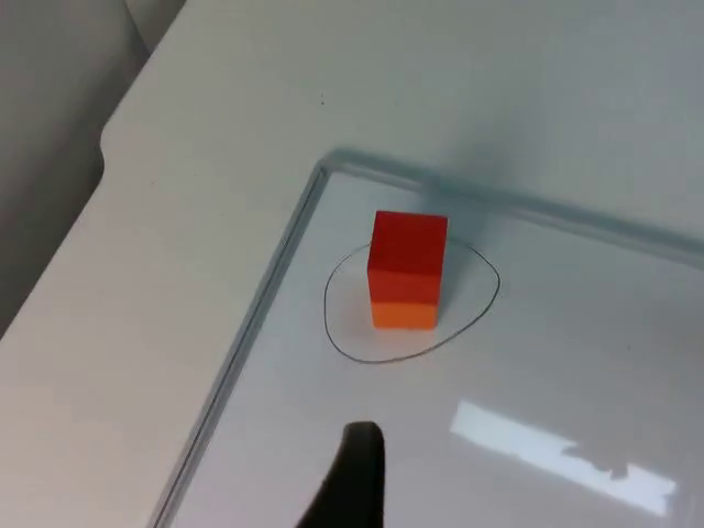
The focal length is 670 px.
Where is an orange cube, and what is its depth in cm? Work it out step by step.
Location: (407, 252)
Opposite edges: (367, 267), (441, 275)
Apparent span = sqrt((441 - 367)^2 + (275 - 267)^2) = 74 px
Real span ≈ 5.0 cm
Distance = focal length * real span / apparent span = 670 * 5.0 / 74 = 45.3 cm
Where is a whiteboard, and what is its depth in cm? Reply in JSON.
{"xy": [556, 415], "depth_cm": 50.3}
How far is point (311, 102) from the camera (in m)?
0.654
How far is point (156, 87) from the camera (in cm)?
67.7
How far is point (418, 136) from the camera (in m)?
0.627
